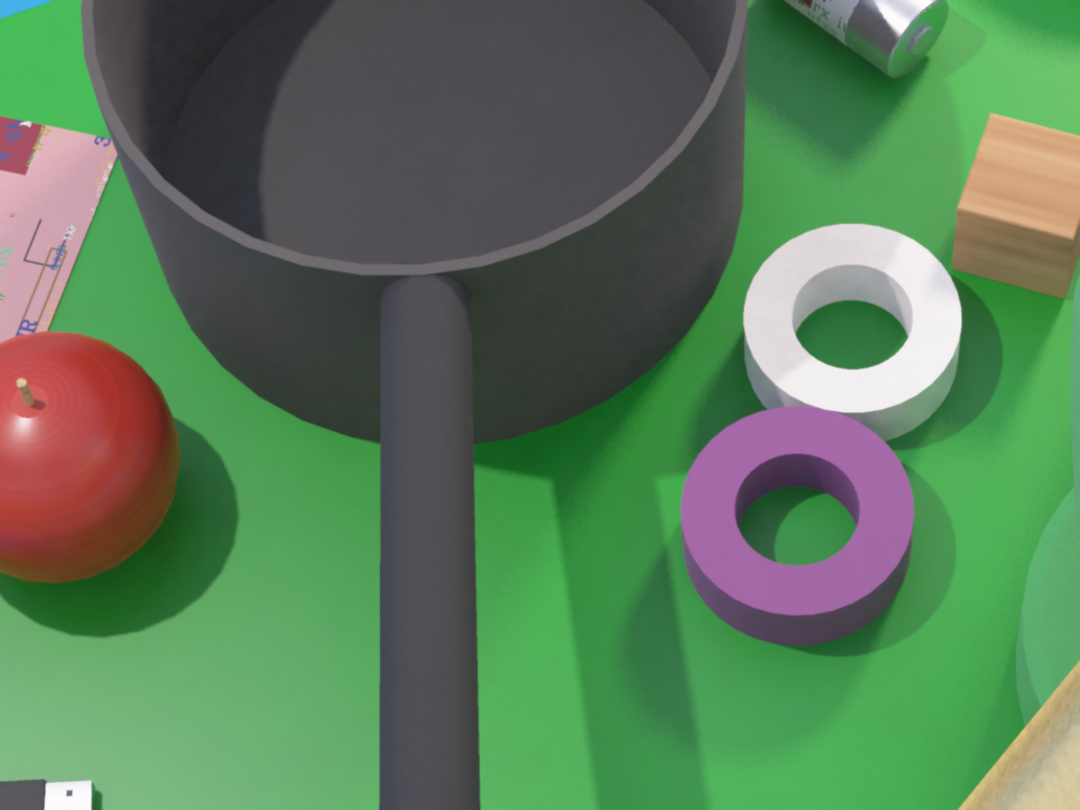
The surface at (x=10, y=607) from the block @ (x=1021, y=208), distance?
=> 286 millimetres
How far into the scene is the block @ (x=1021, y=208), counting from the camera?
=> 870 millimetres
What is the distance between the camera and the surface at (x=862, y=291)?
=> 892 millimetres
